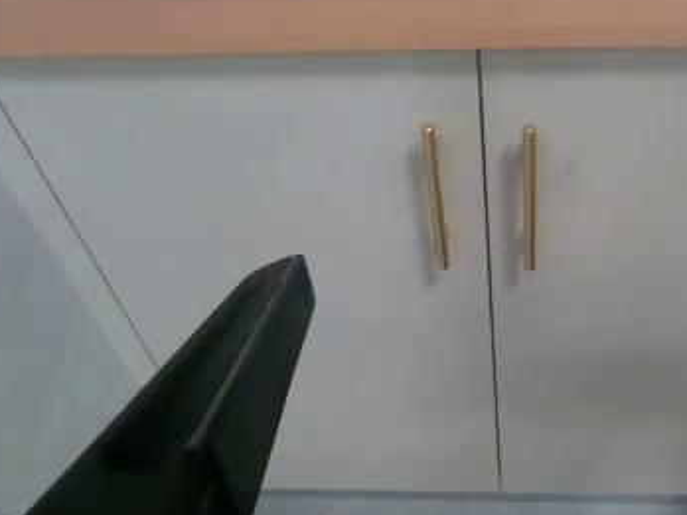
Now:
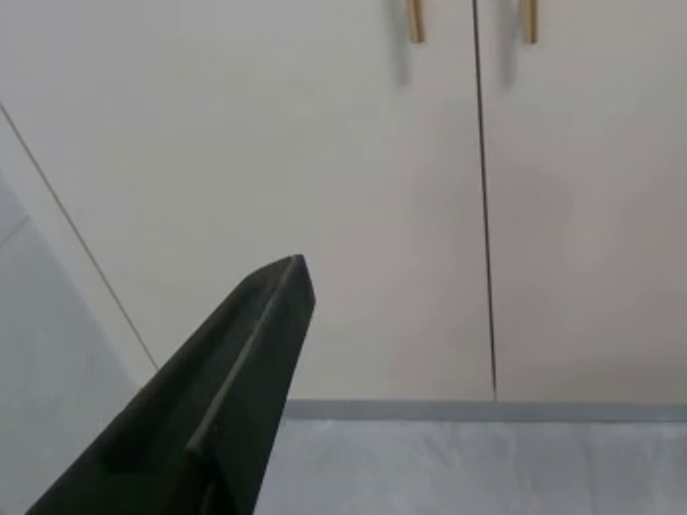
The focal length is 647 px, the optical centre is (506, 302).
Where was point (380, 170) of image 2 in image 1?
[409, 338]
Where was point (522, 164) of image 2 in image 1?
[523, 335]
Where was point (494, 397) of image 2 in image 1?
[499, 488]
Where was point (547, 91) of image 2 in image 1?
[543, 290]
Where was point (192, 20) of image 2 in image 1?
[268, 244]
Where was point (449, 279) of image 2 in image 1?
[463, 409]
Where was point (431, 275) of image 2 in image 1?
[448, 406]
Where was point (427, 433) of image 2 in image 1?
[441, 510]
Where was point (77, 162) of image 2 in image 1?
[167, 331]
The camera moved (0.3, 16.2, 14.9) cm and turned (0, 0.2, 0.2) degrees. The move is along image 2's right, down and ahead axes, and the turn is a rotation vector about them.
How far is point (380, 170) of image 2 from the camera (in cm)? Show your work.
Same point in image 1: (409, 338)
Lens distortion: small
Without the rotation = (409, 338) rotated by (0, -0.2, -0.2) degrees = (407, 338)
Disparity in y = 338 - 170 = 168 px
Pixels from centre = 338 - 302 = 36 px
Depth = (focal length * move down - pixels from centre * move ahead) / disparity = (647 * 16.2 - 36 * 14.9) / 168 = (10481.4 - 536.4) / 168 = 9945 / 168 = 59.2 cm
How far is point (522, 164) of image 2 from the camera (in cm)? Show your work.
Same point in image 1: (523, 335)
Lens distortion: small
Without the rotation = (523, 335) rotated by (0, -0.2, -0.2) degrees = (521, 335)
Disparity in y = 335 - 164 = 171 px
Pixels from centre = 335 - 302 = 33 px
Depth = (focal length * move down - pixels from centre * move ahead) / disparity = (647 * 16.2 - 33 * 14.9) / 171 = (10481.4 - 491.7) / 171 = 9989.7 / 171 = 58.4 cm
